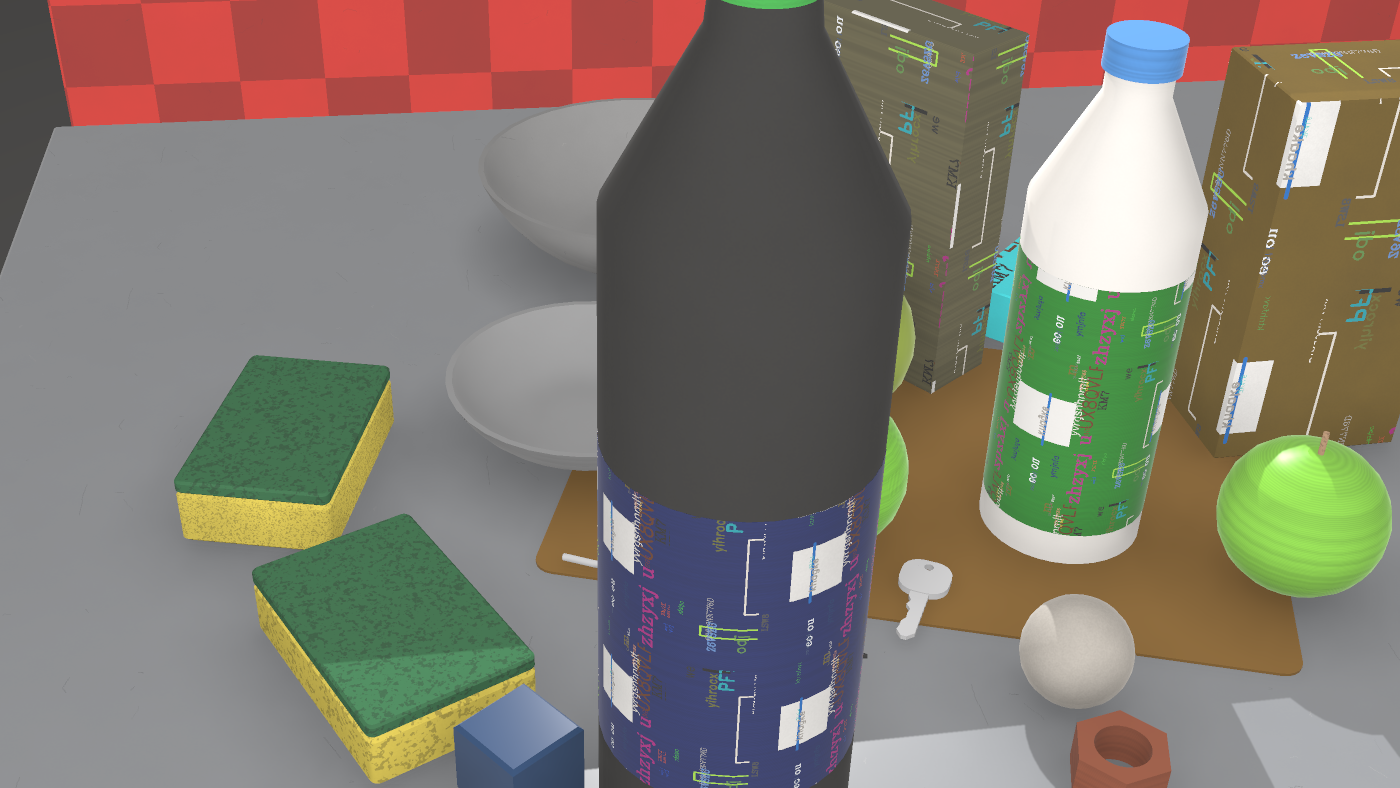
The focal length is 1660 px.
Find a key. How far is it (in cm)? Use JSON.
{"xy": [921, 589], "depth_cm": 68.1}
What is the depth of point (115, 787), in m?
0.58
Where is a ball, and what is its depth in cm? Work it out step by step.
Position in the image: (1077, 651)
Edges: (1019, 651), (1134, 651)
Apparent size = 1134 - 1019 = 115 px
Real size ≈ 4.2 cm
Depth = focal length · real size / apparent size = 1660 · 4.2 / 115 = 60.6 cm
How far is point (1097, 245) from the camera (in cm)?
62.2
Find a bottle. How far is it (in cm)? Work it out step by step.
Position in the image: (1097, 312)
Edges: (1040, 558), (1156, 22)
Apparent size = √((1156 - 1040)² + (558 - 22)²) = 548 px
Real size ≈ 22.6 cm
Depth = focal length · real size / apparent size = 1660 · 22.6 / 548 = 68.5 cm
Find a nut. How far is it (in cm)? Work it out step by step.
Position in the image: (1122, 746)
Edges: (1071, 748), (1168, 748)
Apparent size = 1168 - 1071 = 97 px
Real size ≈ 3.5 cm
Depth = focal length · real size / apparent size = 1660 · 3.5 / 97 = 59.9 cm
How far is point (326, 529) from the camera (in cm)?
68.7
